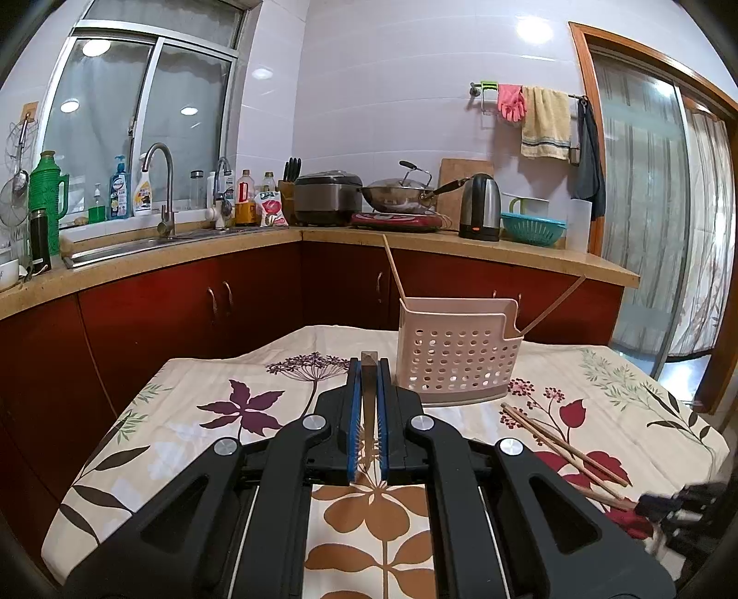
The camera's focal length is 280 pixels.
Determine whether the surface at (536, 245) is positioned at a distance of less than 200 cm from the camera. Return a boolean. True
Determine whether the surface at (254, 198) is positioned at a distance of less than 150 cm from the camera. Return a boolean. True
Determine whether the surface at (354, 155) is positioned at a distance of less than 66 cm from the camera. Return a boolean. False
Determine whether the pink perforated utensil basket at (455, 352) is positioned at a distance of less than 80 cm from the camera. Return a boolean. True
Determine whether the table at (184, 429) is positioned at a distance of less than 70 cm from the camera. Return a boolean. True
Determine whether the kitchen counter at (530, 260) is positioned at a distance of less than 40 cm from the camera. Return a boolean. False
